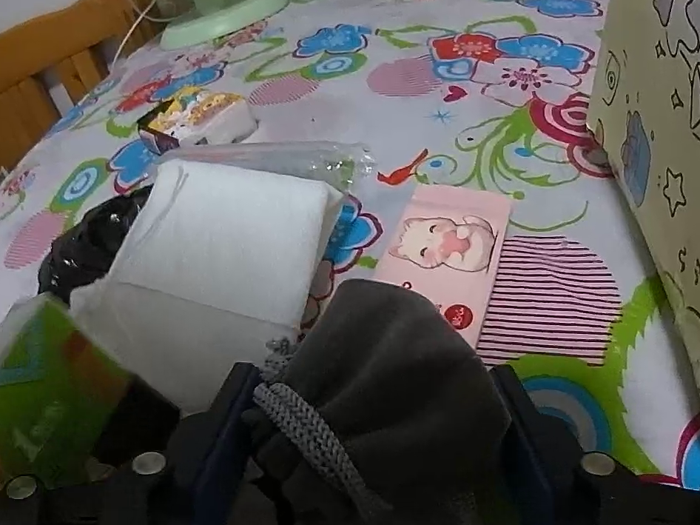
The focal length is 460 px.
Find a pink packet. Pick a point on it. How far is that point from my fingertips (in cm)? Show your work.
Where the fingertips would meet: pixel (376, 384), depth ≈ 12.9 cm
Pink packet: pixel (448, 237), depth ≈ 15.5 cm
Ahead = object depth - fingertip depth = 15.5 - 12.9 = 2.6 cm
Right of the fingertips ≈ 2.5 cm
Down from the fingertips ≈ -4.4 cm
Total distance = √(ahead² + right² + down²) = √(2.6² + 2.5² + (-4.4)²) = 5.7 cm
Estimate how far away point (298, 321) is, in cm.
13.4
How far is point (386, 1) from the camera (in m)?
0.433
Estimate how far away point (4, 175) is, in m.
0.748
